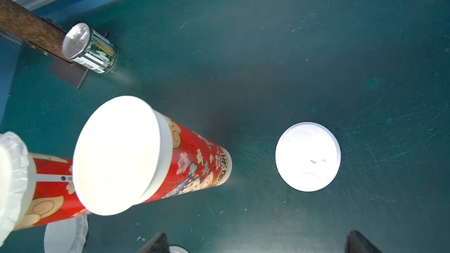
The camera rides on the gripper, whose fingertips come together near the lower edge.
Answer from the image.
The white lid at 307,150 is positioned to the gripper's right.
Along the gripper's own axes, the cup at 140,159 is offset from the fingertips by 0.087 m to the left, 0.011 m up and 0.059 m forward.
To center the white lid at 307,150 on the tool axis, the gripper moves 0.075 m to the right and 0.041 m down.
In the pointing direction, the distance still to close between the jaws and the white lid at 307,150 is 0.166 m.
